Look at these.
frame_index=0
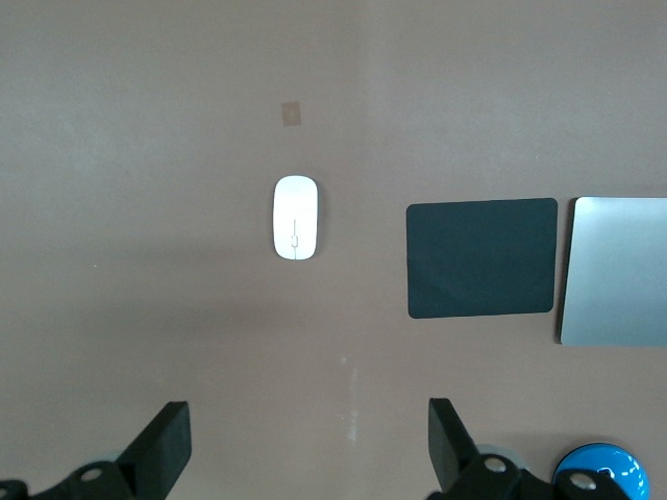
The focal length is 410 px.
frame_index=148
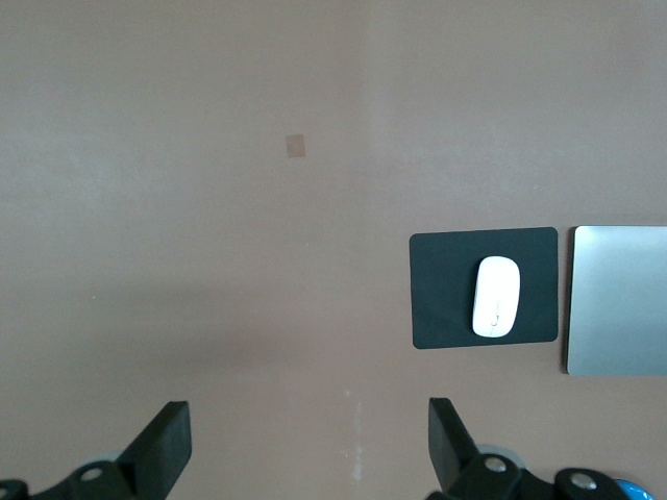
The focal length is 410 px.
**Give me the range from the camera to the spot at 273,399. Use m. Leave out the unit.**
0.574

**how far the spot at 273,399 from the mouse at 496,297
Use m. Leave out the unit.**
0.344

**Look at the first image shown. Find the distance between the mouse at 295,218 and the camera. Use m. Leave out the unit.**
0.540

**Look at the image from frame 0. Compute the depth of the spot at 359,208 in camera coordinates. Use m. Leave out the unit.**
0.552

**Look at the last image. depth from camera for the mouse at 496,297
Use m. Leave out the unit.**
0.553

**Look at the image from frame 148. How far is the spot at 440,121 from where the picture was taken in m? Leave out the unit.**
0.541

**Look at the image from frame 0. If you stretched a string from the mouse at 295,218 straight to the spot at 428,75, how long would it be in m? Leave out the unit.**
0.253

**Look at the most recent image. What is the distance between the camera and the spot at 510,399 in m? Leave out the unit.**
0.580

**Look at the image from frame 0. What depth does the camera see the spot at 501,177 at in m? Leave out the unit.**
0.543

